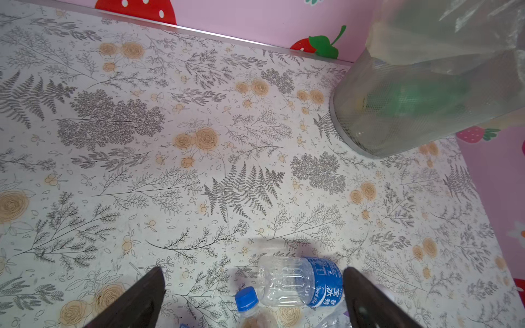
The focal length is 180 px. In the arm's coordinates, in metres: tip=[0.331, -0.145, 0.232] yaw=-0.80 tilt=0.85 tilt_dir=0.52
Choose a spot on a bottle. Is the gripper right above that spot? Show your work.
Bottle: at (296, 281)
Going straight down, the gripper lands at: (220, 252)
Error right in the image: about 0.102 m
Error up in the image: about -0.035 m
Image right, in the arm's axes = (cos(yaw), sin(yaw)) = (cos(-0.80), sin(-0.80)) = (0.697, -0.717)
Image up, in the arm's axes = (-sin(yaw), cos(yaw)) = (0.717, 0.697)
Move = error right * image right + error up * image up = 0.102 * (0.697, -0.717) + (-0.035) * (0.717, 0.697) = (0.046, -0.098) m
Goal = tip + move = (0.331, -0.145) + (0.046, -0.098) = (0.377, -0.243) m
Length of the move = sqrt(0.046^2 + (-0.098)^2) = 0.108 m
Lined up (within 0.02 m)? 0.108 >= 0.02, so no
